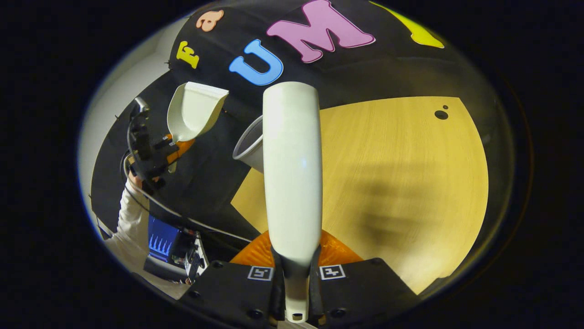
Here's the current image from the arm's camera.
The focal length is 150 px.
| the point at column 174, row 219 camera range | 96.3 cm. |
| range to the point at column 226, row 208 | 123.2 cm. |
| the point at column 337, row 171 depth (from camera) | 48.3 cm. |
| true distance the point at column 304, row 87 to the point at column 335, row 254 | 13.3 cm. |
| deeper object, the point at column 400, row 126 vs the point at column 335, row 254 | The point at column 400, row 126. |
| Euclidean distance the point at column 174, row 219 to the point at column 337, row 171 | 146.4 cm. |
| dist the point at column 226, row 208 to the point at column 268, row 176 | 136.2 cm. |
